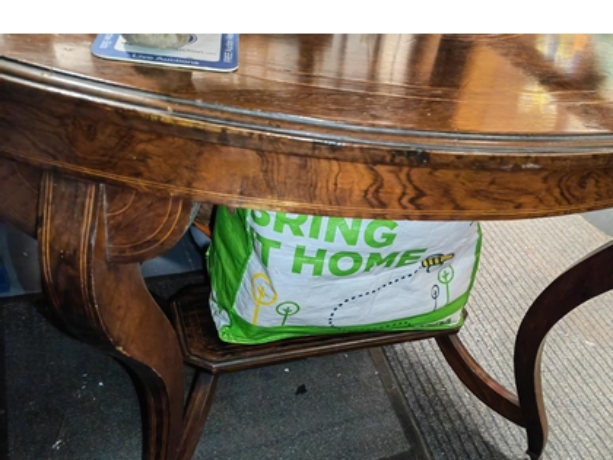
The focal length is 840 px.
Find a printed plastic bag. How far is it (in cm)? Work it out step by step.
Position in the image: (336, 273)
Edges: (210, 276), (476, 267)
Size in pixels = √((476 − 210)² + (276 − 267)²) = 266 px
True size ≈ 46.8 cm
Depth = focal length × true size / size in pixels = 840 × 46.8 / 266 = 147.8 cm
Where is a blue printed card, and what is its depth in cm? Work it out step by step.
Position in the image: (178, 57)
Edges: (92, 48), (237, 54)
Size in pixels = √((237 − 92)² + (54 − 48)²) = 145 px
True size ≈ 16.6 cm
Depth = focal length × true size / size in pixels = 840 × 16.6 / 145 = 96.2 cm
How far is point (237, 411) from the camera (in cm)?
188.9
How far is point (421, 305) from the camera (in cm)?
162.0
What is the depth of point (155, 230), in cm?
101.6
